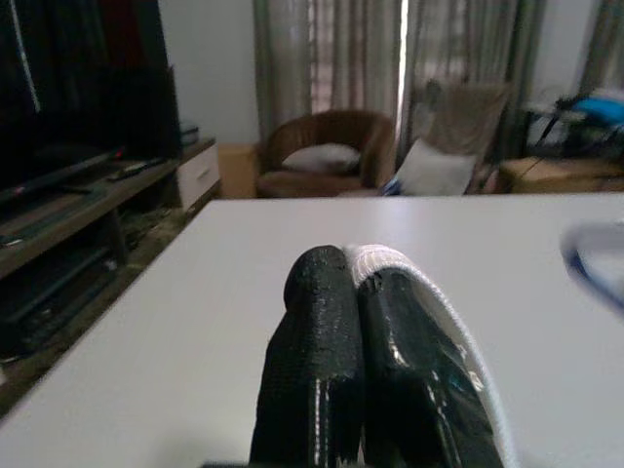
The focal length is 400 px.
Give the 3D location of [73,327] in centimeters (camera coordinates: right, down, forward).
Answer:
(-60.3, 22.8, 98.5)

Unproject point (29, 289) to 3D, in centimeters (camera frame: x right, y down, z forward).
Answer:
(-66.6, 12.4, 91.9)

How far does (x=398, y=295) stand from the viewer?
7.3 cm

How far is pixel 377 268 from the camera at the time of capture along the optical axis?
3.20 inches

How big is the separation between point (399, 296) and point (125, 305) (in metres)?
0.481

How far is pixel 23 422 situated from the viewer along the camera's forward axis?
12.73 inches

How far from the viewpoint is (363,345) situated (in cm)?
6.6

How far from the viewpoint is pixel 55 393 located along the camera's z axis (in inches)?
13.80

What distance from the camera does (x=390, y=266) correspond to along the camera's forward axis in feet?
0.269

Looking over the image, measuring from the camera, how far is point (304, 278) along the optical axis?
0.079 metres

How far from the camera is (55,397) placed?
13.65 inches

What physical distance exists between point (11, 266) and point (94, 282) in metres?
0.250

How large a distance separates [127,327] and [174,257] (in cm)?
17.4

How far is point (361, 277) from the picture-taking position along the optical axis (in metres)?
0.080

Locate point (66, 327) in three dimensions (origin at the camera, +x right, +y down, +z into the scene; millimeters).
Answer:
(-610, 224, 968)

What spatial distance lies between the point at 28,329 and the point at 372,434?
41.61 inches
